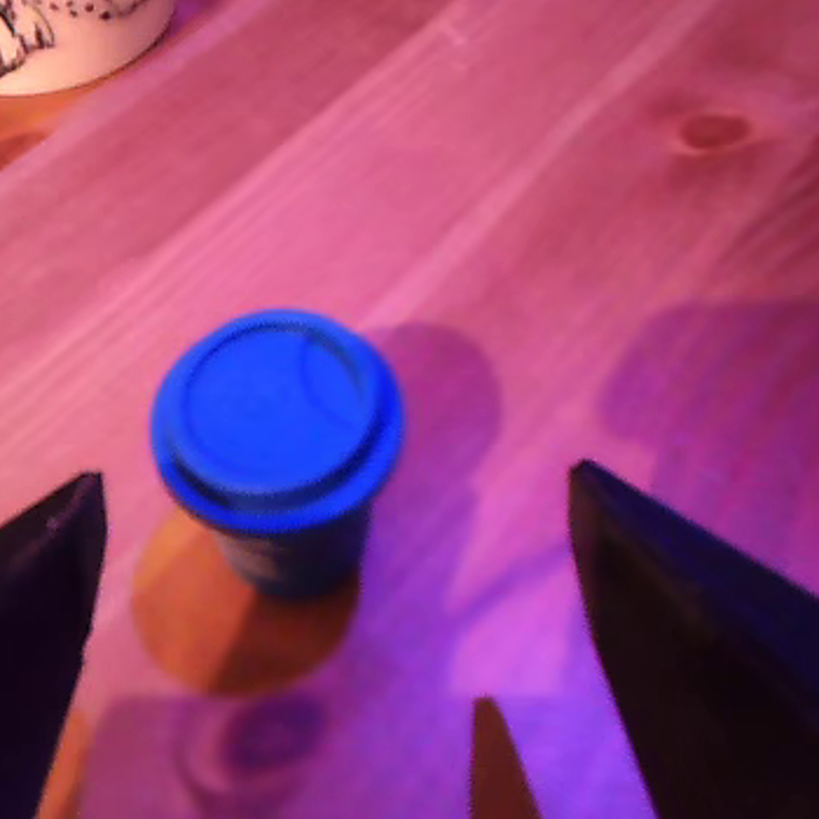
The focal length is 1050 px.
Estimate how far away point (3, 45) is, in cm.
24.6
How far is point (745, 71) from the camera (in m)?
0.25
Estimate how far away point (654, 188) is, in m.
0.23
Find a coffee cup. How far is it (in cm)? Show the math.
Pixel: (279, 410)
Opposite edges: (156, 405), (383, 486)
Span in pixels = √((383 − 156)² + (486 − 405)²) = 241 px
Actual span ≈ 3.4 cm
Depth = focal length × actual span ÷ span in pixels = 1050 × 3.4 ÷ 241 = 14.8 cm
